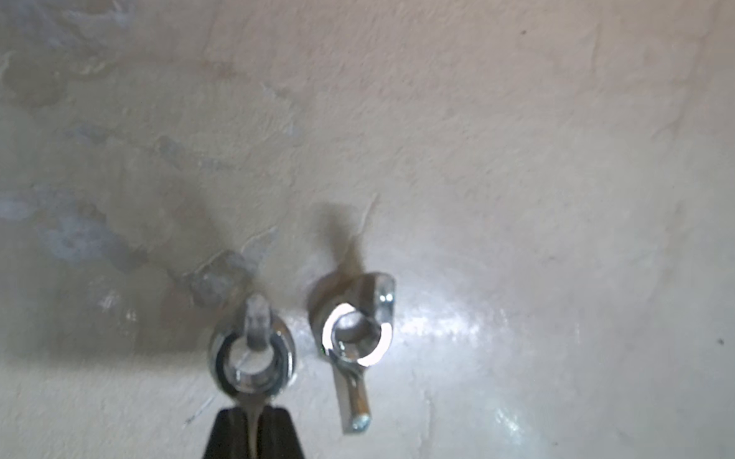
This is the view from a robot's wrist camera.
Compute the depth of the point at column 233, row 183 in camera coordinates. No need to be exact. 9 cm
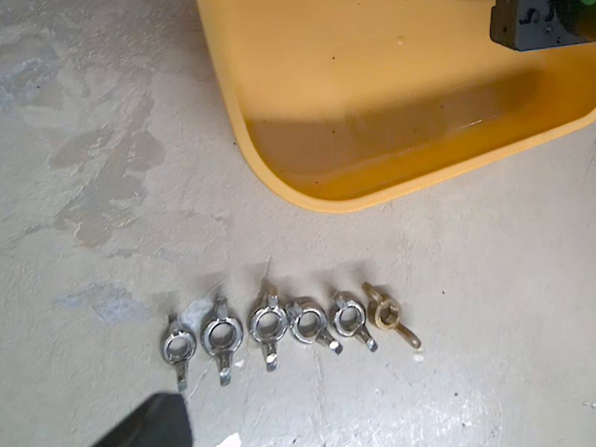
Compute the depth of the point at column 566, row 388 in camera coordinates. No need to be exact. 34 cm
